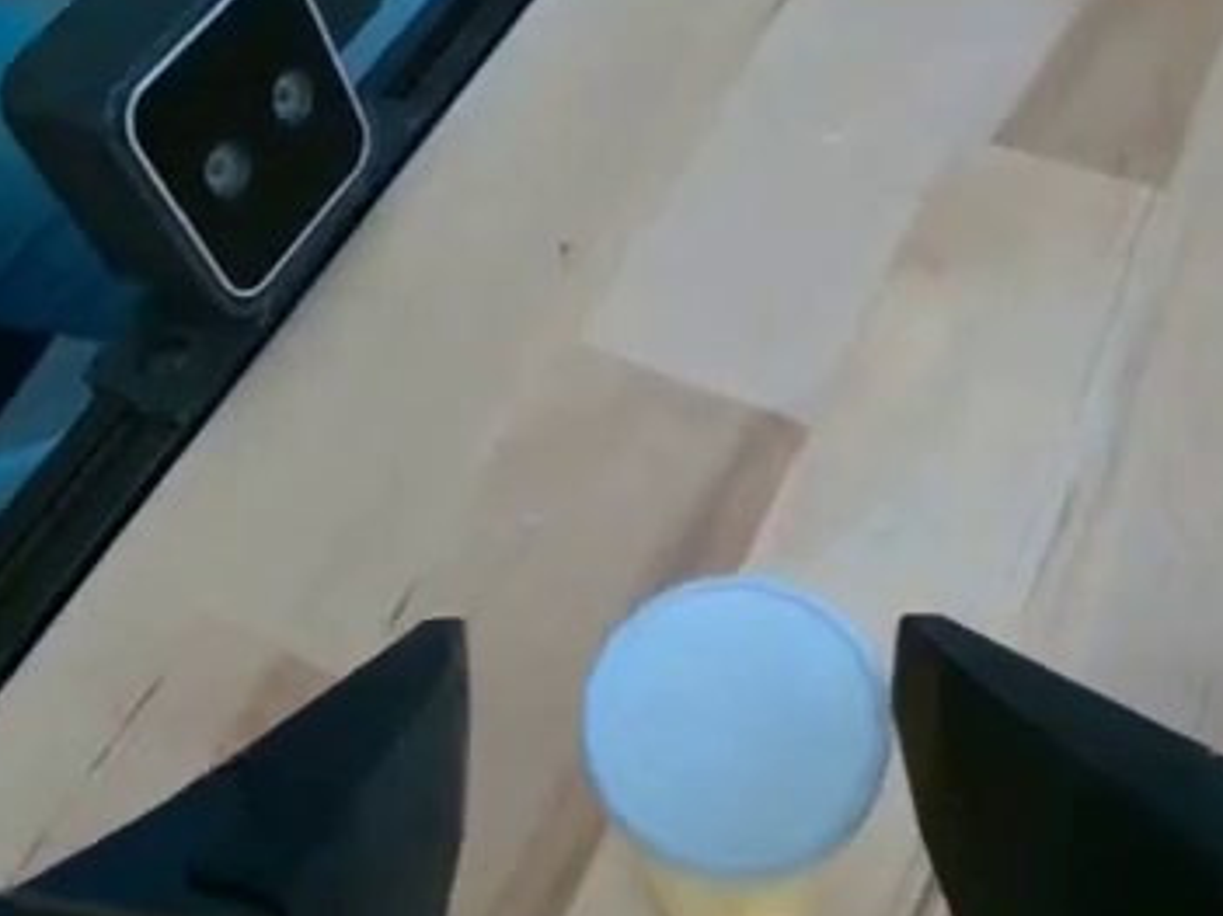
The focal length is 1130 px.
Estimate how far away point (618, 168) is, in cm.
21.2
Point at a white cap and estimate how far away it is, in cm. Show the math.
Pixel: (736, 708)
Endpoints: (736, 579), (736, 879)
Span in the image = 879 − 579 = 300 px
True span ≈ 2.5 cm
Depth = focal length × true span / span in the image = 1130 × 2.5 / 300 = 9.4 cm
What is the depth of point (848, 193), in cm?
20.3
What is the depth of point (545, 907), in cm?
14.7
